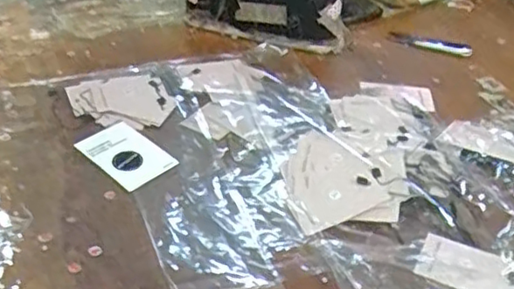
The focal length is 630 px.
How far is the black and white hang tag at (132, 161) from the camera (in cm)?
63.1
